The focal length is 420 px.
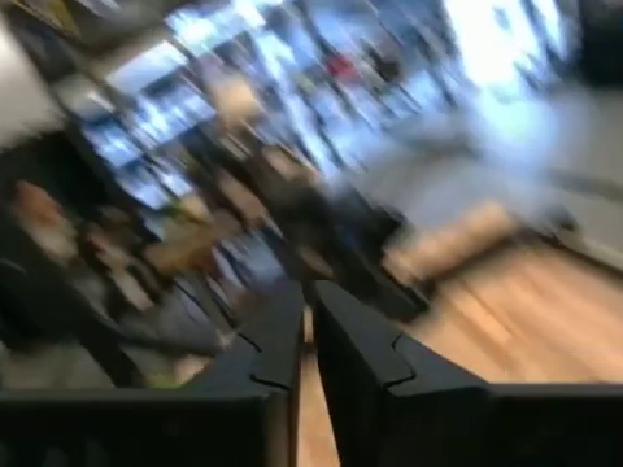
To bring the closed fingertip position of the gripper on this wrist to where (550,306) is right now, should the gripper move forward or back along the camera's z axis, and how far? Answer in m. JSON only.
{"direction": "forward", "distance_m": 0.509}

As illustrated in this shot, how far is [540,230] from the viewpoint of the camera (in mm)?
748

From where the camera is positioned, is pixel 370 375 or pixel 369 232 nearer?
pixel 370 375

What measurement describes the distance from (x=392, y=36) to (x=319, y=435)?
3840 millimetres

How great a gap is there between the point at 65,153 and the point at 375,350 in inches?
138.41

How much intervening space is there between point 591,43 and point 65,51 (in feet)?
12.847

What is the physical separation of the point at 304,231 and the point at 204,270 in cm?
132.0

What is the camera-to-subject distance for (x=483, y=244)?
778 millimetres

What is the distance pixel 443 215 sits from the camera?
250.9cm

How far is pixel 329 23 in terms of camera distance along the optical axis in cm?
369.9

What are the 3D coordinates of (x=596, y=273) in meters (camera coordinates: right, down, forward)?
(0.404, 0.056, 0.634)

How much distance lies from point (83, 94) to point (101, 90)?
0.146 meters

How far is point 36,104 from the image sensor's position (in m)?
3.102

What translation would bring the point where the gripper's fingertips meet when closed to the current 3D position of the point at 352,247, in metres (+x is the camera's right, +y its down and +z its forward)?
(0.037, -0.005, 0.294)

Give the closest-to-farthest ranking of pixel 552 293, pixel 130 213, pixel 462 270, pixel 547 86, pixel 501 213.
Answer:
pixel 552 293, pixel 462 270, pixel 501 213, pixel 130 213, pixel 547 86

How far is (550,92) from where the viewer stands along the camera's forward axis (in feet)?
11.613

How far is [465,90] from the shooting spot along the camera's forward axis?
154.20 inches

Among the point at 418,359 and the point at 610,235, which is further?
the point at 610,235

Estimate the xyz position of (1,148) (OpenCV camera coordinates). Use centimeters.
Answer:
(-232.8, -64.1, 295.2)

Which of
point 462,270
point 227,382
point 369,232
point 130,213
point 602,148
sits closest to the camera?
point 227,382

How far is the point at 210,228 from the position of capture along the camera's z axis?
63.95 inches

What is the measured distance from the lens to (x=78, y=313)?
616 millimetres

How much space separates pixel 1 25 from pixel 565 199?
395.1cm

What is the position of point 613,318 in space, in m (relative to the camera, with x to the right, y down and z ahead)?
(0.378, 0.107, 0.561)

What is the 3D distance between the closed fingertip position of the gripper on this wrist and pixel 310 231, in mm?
306

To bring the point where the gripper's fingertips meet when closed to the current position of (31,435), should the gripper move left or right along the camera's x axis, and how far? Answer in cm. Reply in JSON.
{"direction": "left", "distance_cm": 2.5}

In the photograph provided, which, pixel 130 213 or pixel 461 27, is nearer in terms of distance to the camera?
pixel 130 213
